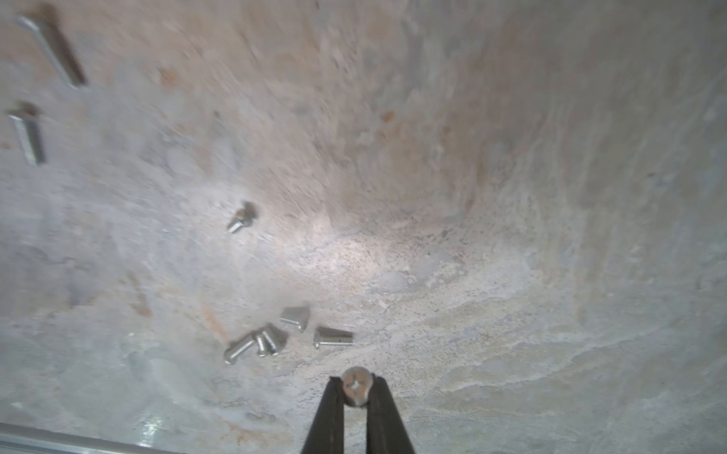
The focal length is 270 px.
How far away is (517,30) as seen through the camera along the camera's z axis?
0.11 meters

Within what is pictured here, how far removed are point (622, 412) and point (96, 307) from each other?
357mm

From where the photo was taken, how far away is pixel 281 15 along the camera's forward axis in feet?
0.35

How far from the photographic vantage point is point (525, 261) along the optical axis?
5.76 inches

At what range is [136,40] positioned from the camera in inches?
4.24

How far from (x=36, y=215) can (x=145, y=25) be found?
0.11 metres

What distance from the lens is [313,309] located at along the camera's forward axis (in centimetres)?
15.7

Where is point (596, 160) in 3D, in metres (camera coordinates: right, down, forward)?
(0.106, -0.028, 0.127)

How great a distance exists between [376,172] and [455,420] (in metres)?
0.18

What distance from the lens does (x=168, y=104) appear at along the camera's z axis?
11.6cm

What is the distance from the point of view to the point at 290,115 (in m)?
0.12

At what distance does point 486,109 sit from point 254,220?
119 mm

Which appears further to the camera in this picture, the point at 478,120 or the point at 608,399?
the point at 608,399

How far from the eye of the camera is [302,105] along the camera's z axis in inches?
4.60

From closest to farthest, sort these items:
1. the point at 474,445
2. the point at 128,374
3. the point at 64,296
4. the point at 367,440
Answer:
the point at 367,440 < the point at 64,296 < the point at 128,374 < the point at 474,445

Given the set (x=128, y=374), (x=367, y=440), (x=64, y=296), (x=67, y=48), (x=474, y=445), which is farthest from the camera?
(x=474, y=445)

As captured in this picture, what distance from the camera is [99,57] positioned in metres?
0.11

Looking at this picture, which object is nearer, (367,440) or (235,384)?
(367,440)

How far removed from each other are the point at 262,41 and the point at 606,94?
0.14m

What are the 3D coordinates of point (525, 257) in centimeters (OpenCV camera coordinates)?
(8.6, 1.5, 14.5)

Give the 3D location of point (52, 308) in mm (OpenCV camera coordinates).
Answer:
(-191, 46, 156)

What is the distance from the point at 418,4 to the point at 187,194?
0.13m

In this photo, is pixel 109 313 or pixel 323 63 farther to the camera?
pixel 109 313
